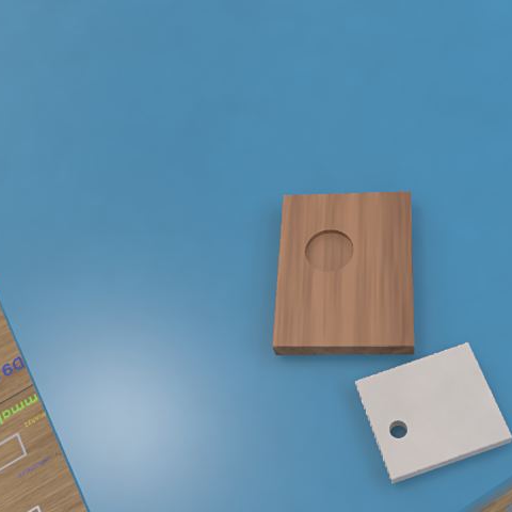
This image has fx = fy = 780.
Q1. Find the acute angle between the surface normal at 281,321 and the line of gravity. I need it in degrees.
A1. 0

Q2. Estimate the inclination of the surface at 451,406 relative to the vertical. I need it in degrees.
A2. 90

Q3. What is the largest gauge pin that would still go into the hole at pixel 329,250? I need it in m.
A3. 0.030

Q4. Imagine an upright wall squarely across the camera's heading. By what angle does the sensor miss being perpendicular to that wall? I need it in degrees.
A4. 32

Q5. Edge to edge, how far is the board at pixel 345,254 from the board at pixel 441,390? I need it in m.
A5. 0.007

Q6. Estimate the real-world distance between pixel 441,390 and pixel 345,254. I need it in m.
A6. 0.104

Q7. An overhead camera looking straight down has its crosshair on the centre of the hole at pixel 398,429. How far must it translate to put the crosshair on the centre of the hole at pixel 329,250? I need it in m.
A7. 0.118

